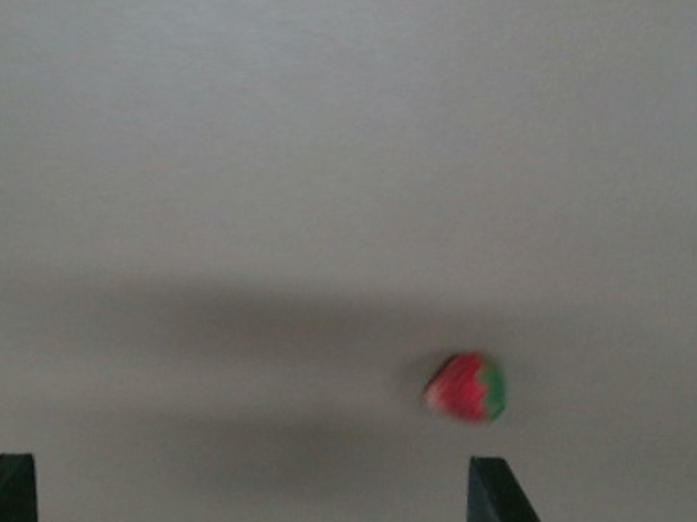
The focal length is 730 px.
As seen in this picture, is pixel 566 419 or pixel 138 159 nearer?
pixel 138 159

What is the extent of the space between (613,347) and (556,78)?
0.426 feet

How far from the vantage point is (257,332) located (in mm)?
340

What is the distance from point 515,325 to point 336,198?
10.3 cm

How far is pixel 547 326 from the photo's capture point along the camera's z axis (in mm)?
353

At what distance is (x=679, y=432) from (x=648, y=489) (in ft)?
0.10

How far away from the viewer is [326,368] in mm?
346

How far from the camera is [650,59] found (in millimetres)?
339

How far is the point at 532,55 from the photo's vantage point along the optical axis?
1.094ft

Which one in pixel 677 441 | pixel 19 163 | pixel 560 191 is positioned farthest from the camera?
pixel 677 441

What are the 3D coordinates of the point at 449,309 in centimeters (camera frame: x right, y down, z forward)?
(4.6, 2.2, 34.8)

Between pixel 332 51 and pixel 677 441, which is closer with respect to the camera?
pixel 332 51

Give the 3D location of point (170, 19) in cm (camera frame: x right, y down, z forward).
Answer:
(-8.0, -10.8, 31.5)

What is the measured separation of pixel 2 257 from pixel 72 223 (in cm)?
3.6

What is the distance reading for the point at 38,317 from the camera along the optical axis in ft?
1.08

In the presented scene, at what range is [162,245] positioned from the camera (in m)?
0.33

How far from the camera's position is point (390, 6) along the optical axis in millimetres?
324

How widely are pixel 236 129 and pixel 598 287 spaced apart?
0.18m

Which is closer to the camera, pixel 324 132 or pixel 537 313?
pixel 324 132

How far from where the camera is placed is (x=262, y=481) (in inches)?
13.81

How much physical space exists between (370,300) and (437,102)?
9.6cm

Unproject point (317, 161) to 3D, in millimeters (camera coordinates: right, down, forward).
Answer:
(-14, -46, 331)

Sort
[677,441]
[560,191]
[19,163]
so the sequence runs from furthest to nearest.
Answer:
[677,441] > [560,191] > [19,163]
